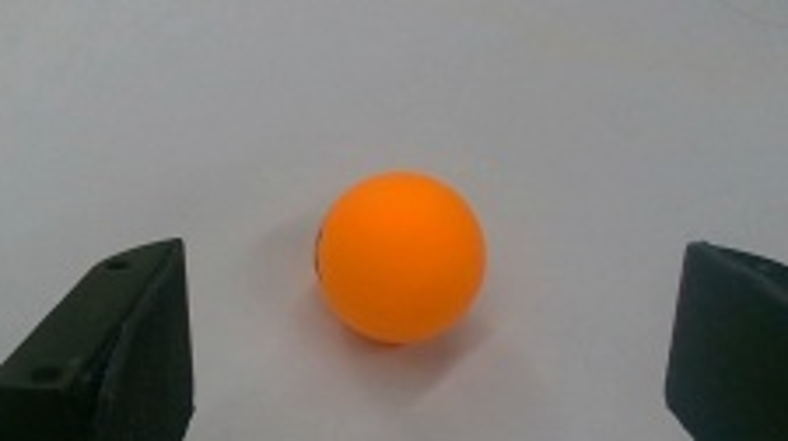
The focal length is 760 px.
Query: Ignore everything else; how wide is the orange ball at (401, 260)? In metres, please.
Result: 0.038m
